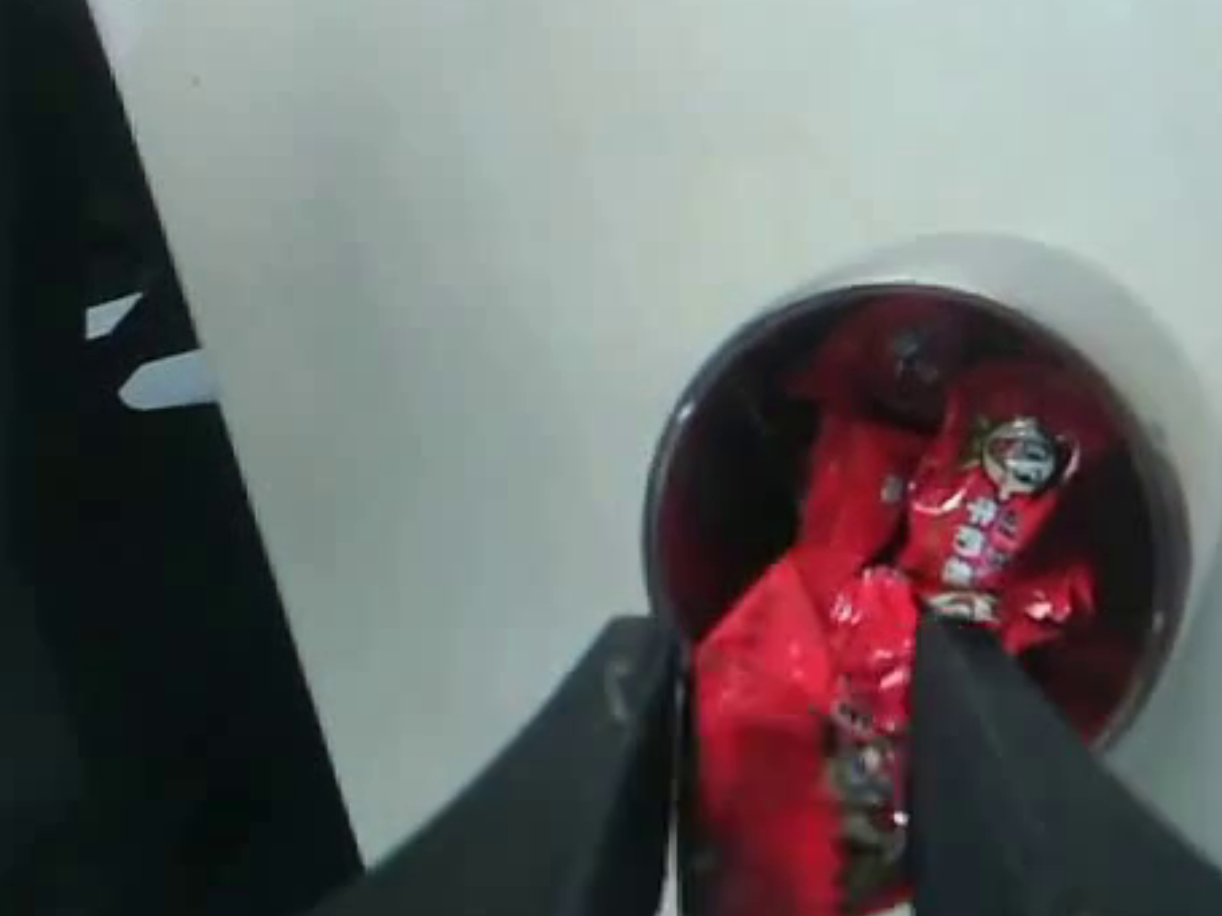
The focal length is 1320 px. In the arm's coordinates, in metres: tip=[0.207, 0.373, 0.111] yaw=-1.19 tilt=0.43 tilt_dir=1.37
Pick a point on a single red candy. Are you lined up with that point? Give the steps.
Single red candy: pixel (764, 807)
Spot straight below the gripper: (798, 710)
Offset right in the image ≈ 0.002 m
Offset up in the image ≈ -0.004 m
Image right, in the arm's axes = (cos(yaw), sin(yaw)) = (cos(-1.19), sin(-1.19)) = (0.372, -0.928)
Image up, in the arm's axes = (-sin(yaw), cos(yaw)) = (0.928, 0.372)
Move = offset right * image right + offset up * image up = 0.002 * (0.372, -0.928) + (-0.004) * (0.928, 0.372) = (-0.003, -0.003) m
Goal = tip + move = (0.207, 0.373) + (-0.003, -0.003) = (0.204, 0.370) m
Length of the move = sqrt((-0.003)^2 + (-0.003)^2) = 0.004 m
Lined up (within 0.02 m)? 0.004 < 0.02, so yes
